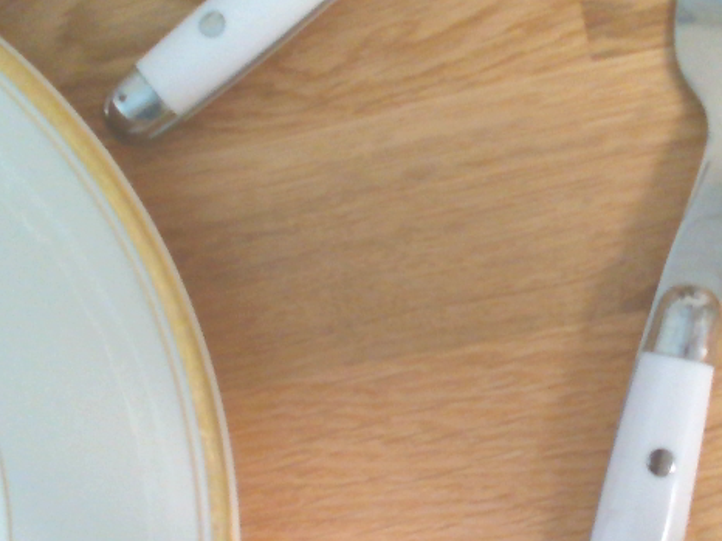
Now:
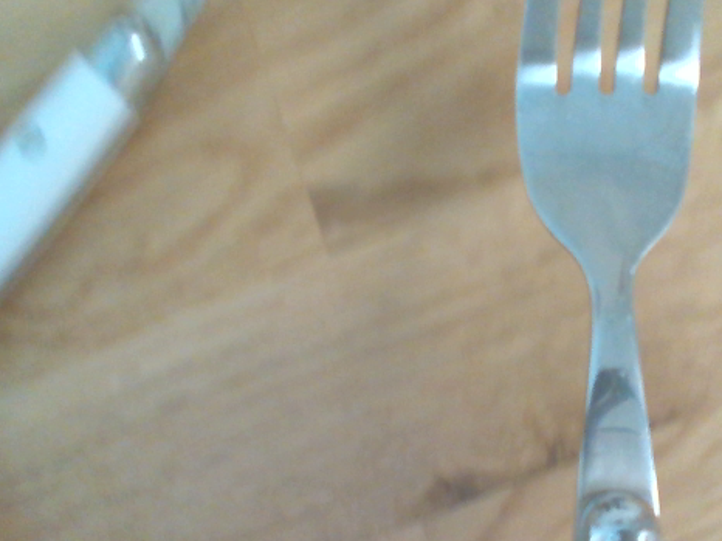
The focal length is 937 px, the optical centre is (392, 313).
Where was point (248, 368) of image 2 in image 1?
[496, 154]
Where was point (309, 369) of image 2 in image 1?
[554, 163]
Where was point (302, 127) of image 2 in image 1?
out of view
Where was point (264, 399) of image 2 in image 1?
[506, 185]
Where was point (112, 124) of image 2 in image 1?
out of view
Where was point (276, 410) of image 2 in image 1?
[517, 198]
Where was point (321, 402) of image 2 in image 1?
[561, 196]
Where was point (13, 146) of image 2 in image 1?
out of view
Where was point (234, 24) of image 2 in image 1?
out of view
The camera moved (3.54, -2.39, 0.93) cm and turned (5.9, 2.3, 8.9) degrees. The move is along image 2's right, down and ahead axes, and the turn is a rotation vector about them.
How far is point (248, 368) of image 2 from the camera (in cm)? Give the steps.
Match in image 1: (496, 154)
Lens distortion: small
Corrected for the turn = (496, 154) rotated by (-5.9, -2.3, -8.9) degrees = (439, 241)
Shift in x = 439 - 248 = 191 px
Pixels from centre = 439 - 392 = 47 px
Depth = (focal length × move right - pixels from centre × move ahead) / shift = (937 × 3.54 - 47 × 0.93) / 191 = (3316.98 - 43.71) / 191 = 3273.27 / 191 = 17.1 cm
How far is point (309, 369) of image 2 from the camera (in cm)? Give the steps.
Match in image 1: (554, 163)
Lens distortion: small
Corrected for the turn = (554, 163) rotated by (-5.9, -2.3, -8.9) degrees = (497, 241)
Shift in x = 497 - 309 = 188 px
Pixels from centre = 497 - 392 = 105 px
Depth = (focal length × move right - pixels from centre × move ahead) / shift = (937 × 3.54 - 105 × 0.93) / 188 = (3316.98 - 97.65) / 188 = 3219.33 / 188 = 17.1 cm
